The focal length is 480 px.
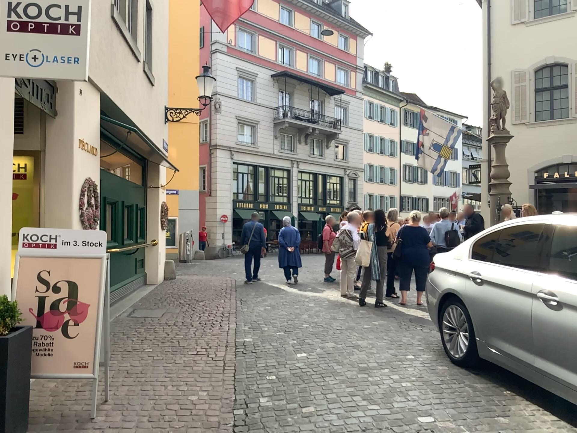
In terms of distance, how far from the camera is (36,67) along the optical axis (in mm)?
3326

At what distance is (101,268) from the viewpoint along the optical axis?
363cm

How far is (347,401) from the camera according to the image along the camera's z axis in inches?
147

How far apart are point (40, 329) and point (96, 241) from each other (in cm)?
74

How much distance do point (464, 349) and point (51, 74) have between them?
13.5 ft

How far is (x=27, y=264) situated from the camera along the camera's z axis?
358cm

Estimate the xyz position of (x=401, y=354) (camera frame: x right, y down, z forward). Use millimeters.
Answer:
(1212, 1416, 4961)

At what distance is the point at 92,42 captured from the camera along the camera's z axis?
11.2ft

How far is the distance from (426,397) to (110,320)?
2.56 m

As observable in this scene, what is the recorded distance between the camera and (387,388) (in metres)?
4.00

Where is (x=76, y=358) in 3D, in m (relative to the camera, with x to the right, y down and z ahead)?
(-1.50, 1.03, 3.49)

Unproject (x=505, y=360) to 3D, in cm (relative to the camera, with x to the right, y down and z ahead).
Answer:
(177, 115, 385)

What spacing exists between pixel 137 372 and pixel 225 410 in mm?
1149

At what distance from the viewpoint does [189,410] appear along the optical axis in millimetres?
3656

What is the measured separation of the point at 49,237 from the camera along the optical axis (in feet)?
12.1

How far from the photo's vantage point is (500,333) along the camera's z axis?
12.7 ft
